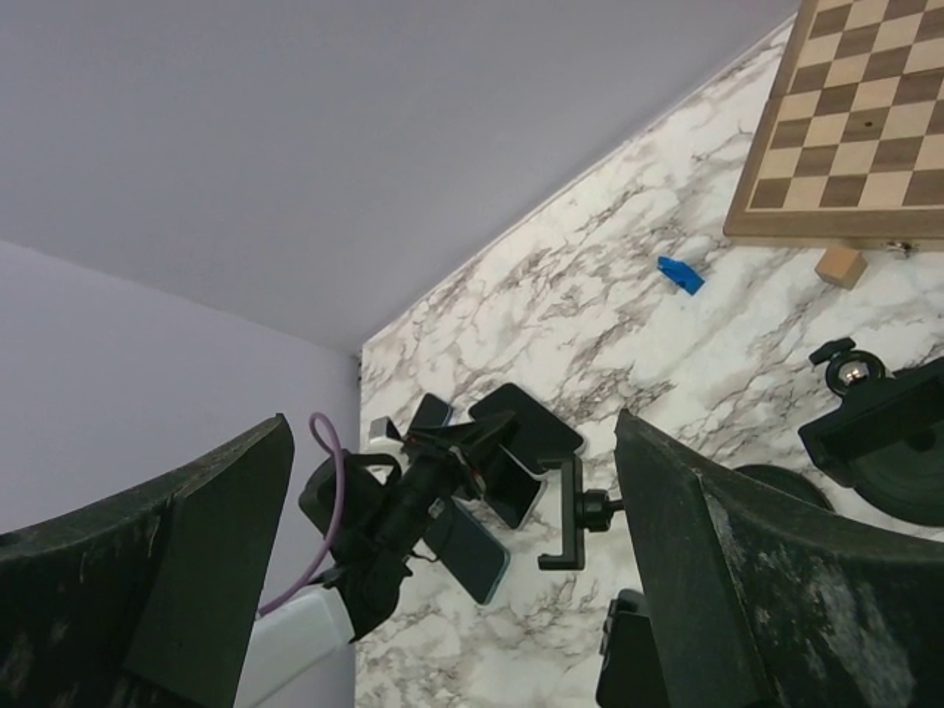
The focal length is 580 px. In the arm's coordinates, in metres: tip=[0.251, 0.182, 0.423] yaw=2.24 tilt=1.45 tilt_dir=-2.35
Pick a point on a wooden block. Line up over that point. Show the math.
Wooden block: pixel (841, 266)
Spot straight below the gripper: (914, 585)
Error right in the picture ≈ 0.037 m, after correcting for the viewing angle (in raw pixels, the point is left of the landing spot)
Error up in the picture ≈ 0.234 m
Picture right, in the arm's axes = (cos(yaw), sin(yaw)) = (cos(2.24), sin(2.24)) = (-0.620, 0.784)
Picture up, in the arm's axes = (-sin(yaw), cos(yaw)) = (-0.784, -0.620)
Move = error right · picture right + error up · picture up = 0.037 · (-0.620, 0.784) + 0.234 · (-0.784, -0.620) = (-0.206, -0.116) m
Target = tip + move = (0.251, 0.182) + (-0.206, -0.116) = (0.045, 0.066) m
Length of the move = √((-0.206)² + (-0.116)²) = 0.236 m
Lined up before the move (within 0.02 m)? 0.236 ≥ 0.02, so no
